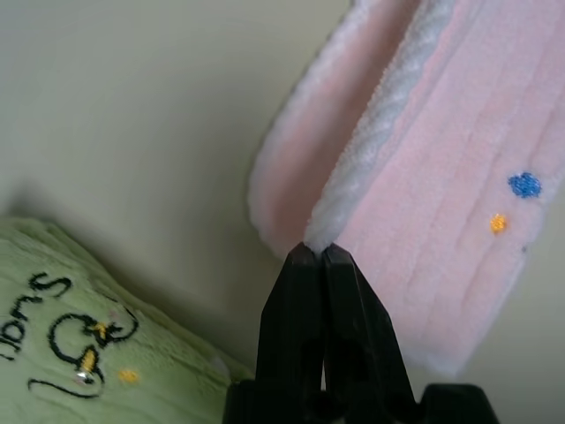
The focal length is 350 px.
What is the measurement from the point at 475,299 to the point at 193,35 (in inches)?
7.54

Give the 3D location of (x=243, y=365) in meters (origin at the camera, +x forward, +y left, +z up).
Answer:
(0.171, 0.019, -0.073)

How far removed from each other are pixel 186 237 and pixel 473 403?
14.9cm

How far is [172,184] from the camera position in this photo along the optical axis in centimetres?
18.2

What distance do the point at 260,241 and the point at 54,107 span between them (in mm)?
137

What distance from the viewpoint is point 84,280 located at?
0.496 ft

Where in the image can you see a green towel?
(79, 344)

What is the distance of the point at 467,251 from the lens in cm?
16.1

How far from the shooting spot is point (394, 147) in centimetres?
15.6

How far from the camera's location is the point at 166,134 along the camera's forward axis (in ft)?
0.598

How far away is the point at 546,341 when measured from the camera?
160 mm

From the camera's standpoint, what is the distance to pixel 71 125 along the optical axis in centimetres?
18.9

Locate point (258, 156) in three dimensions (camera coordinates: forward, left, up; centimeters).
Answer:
(17.5, 1.2, 3.0)

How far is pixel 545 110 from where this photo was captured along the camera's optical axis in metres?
0.155
